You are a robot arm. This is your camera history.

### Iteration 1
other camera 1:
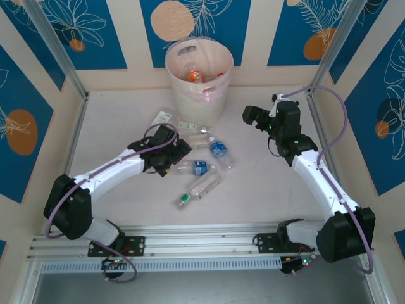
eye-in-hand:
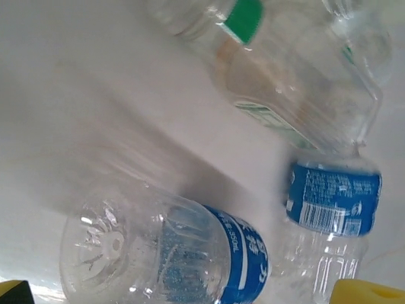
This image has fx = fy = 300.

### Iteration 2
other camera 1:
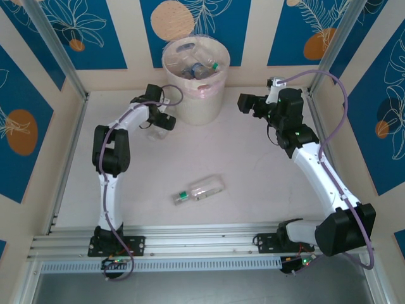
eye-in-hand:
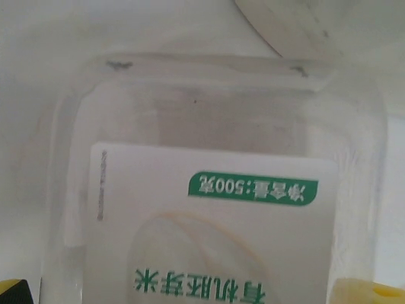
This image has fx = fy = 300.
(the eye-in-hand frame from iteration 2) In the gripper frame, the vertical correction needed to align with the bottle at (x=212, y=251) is 2.4 centimetres up.
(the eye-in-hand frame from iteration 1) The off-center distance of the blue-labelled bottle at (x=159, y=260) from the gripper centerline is 1.0 centimetres left.
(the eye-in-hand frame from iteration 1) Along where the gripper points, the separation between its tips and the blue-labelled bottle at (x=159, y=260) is 5.4 centimetres.
